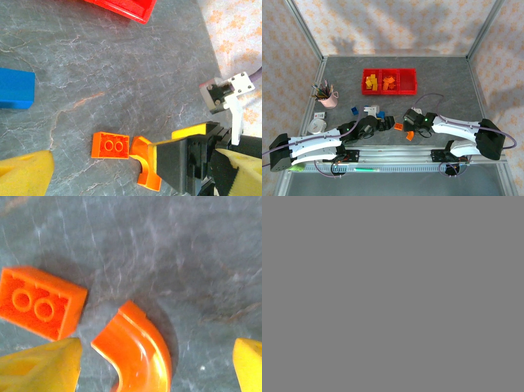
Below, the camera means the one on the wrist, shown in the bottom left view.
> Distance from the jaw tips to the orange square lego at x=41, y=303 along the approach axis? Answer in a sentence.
The remaining forward travel before the fingers are even with the orange square lego at x=41, y=303 is 3.0 centimetres.
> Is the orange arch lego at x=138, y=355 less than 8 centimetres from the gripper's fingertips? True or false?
true
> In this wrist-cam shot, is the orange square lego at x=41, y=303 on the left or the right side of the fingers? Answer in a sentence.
The lateral correction needed for the orange square lego at x=41, y=303 is to the left.
